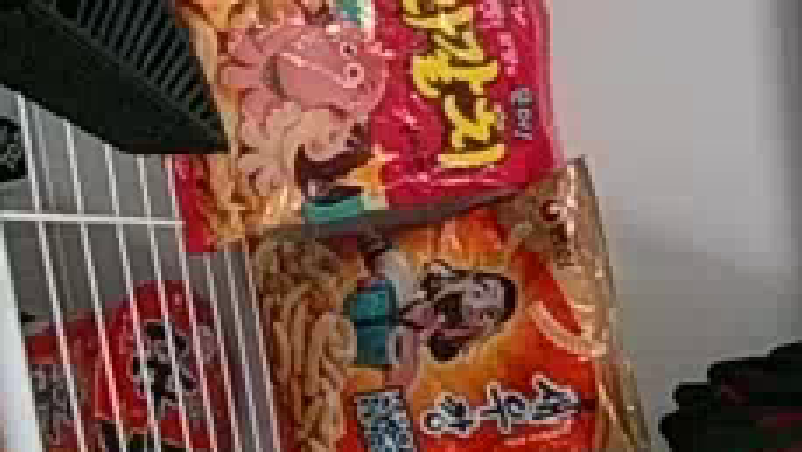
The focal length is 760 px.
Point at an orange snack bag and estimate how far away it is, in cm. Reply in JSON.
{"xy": [450, 369], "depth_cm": 42.9}
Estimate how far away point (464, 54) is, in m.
0.419
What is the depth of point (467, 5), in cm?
42.9
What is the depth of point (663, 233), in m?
0.485
